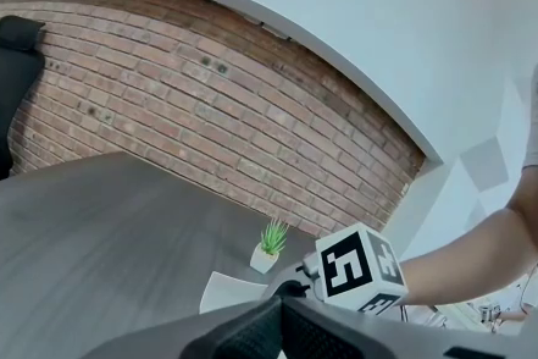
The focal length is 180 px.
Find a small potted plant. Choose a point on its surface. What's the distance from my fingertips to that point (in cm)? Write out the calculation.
Where the fingertips would meet: pixel (290, 290), depth ≈ 11.0 cm
Small potted plant: pixel (272, 236), depth ≈ 39.8 cm
Ahead = object depth - fingertip depth = 39.8 - 11.0 = 28.8 cm
Right of the fingertips ≈ -1.9 cm
Down from the fingertips ≈ 1.3 cm
Distance = sqrt(ahead^2 + right^2 + down^2) = sqrt(28.8^2 + (-1.9)^2 + 1.3^2) = 28.9 cm
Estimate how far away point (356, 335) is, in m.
0.063
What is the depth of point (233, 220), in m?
0.579
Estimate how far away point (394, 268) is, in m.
0.156
